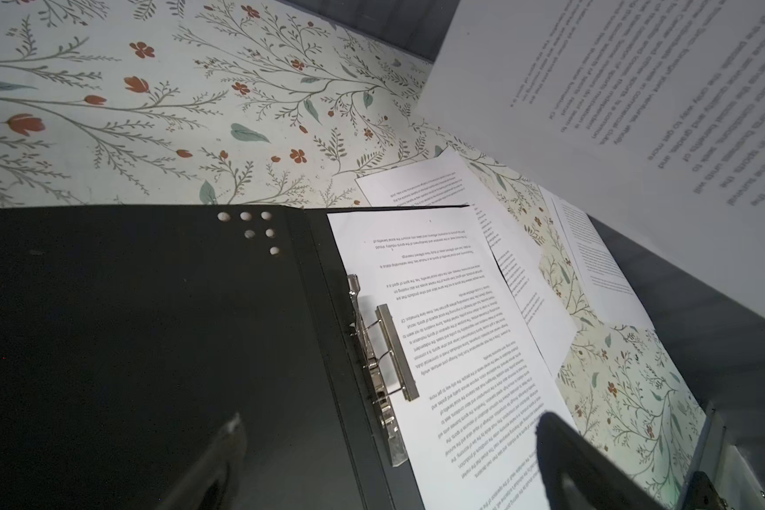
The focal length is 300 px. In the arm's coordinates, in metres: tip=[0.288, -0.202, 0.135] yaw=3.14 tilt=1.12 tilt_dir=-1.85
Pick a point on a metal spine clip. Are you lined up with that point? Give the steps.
Metal spine clip: pixel (382, 402)
Going straight down, the gripper lands at: (292, 451)
Gap right in the picture ~ 0.062 m
Gap up in the picture ~ 0.030 m
Picture right, in the arm's axes = (cos(yaw), sin(yaw)) = (cos(3.14), sin(3.14)) = (-1.000, 0.002)
Picture up, in the arm's axes = (-sin(yaw), cos(yaw)) = (-0.002, -1.000)
Move = gap right * picture right + gap up * picture up = 0.062 * (-1.000, 0.002) + 0.030 * (-0.002, -1.000) = (-0.062, -0.030) m
Goal = tip + move = (0.288, -0.202) + (-0.062, -0.030) = (0.226, -0.232) m
Length of the move = sqrt((-0.062)**2 + (-0.030)**2) = 0.069 m
Lined up (within 0.02 m)? 0.069 >= 0.02, so no
